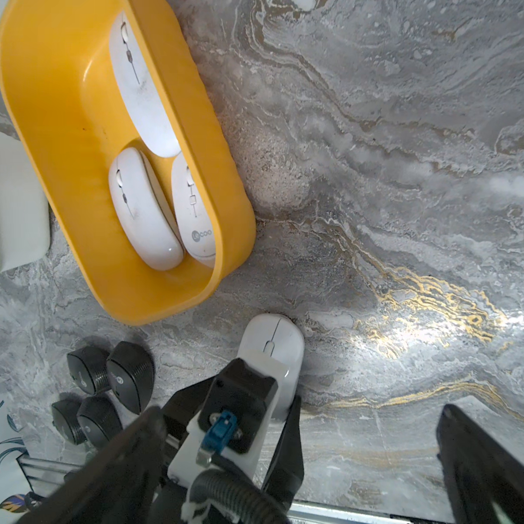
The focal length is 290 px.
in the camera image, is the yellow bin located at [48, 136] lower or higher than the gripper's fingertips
Higher.
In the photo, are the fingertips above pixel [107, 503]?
Yes.
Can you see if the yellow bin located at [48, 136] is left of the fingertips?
Yes.
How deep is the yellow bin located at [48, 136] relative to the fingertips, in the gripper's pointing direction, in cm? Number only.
22.1
